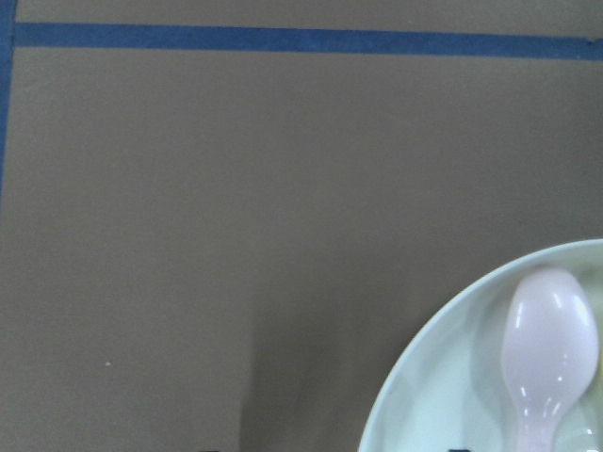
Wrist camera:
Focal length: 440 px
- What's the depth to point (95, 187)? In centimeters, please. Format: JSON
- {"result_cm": 17.2}
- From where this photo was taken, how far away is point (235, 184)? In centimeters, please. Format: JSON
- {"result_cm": 17.4}
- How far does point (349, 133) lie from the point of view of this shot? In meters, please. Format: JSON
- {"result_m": 0.177}
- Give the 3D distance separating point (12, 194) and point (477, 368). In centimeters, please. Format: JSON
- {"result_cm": 19.1}
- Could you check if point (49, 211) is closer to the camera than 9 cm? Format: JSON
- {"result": false}
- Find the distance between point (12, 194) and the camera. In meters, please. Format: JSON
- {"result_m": 0.171}
